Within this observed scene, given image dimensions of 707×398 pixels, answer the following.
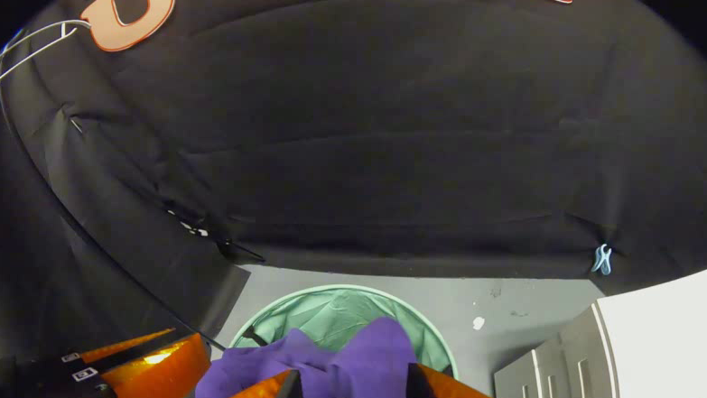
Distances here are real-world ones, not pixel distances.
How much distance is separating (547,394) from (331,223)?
80.2cm

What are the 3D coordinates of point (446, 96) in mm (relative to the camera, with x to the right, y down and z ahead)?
(200, -264, 579)

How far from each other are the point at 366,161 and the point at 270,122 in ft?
0.866

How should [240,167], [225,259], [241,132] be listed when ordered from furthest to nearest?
[225,259] > [240,167] > [241,132]

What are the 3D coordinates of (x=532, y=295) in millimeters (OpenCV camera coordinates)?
(682, 375, 886)

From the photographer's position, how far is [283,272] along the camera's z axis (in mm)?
1160

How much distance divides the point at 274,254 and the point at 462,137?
0.824 meters

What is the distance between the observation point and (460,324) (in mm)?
858

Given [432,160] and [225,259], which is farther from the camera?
[225,259]

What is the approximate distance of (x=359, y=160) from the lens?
738mm

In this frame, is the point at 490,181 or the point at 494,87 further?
the point at 490,181

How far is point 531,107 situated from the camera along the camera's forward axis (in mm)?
562

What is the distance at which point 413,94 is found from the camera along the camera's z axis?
0.585 metres

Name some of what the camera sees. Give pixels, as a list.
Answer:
- hamper (306,304)

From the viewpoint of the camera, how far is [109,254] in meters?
0.685

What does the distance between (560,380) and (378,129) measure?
0.689 m

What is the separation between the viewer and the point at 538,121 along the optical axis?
58.2 cm

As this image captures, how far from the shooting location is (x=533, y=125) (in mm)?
593
